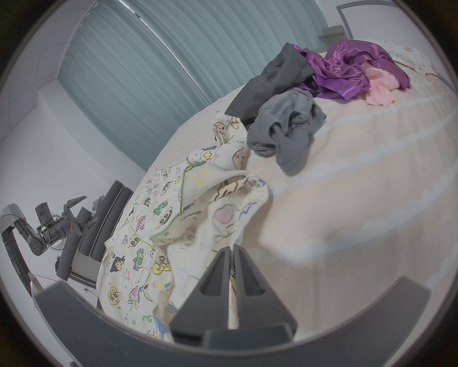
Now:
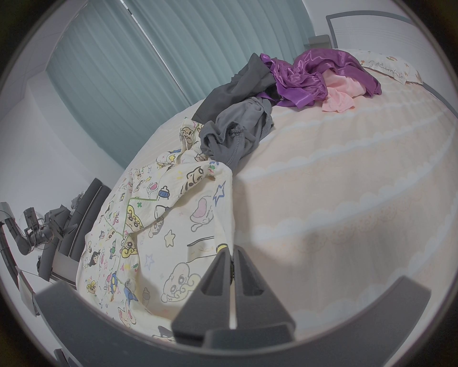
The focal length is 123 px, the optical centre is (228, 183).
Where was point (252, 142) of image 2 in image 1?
[309, 136]
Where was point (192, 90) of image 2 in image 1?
[211, 90]
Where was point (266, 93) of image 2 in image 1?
[305, 84]
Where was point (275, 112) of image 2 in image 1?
[320, 104]
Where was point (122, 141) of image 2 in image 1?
[142, 144]
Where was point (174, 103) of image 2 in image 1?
[193, 103]
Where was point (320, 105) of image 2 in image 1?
[363, 98]
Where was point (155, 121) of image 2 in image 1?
[175, 122]
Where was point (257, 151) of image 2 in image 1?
[316, 145]
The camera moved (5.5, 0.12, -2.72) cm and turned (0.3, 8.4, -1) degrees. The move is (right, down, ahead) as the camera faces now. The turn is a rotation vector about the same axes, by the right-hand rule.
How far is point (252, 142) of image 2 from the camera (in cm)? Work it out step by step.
Same point in image 1: (309, 136)
Lens distortion: too large to triangulate
Depth ≈ 18.9 cm
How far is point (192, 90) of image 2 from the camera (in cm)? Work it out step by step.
Same point in image 1: (211, 90)
Lens distortion: too large to triangulate
Depth ≈ 111.2 cm
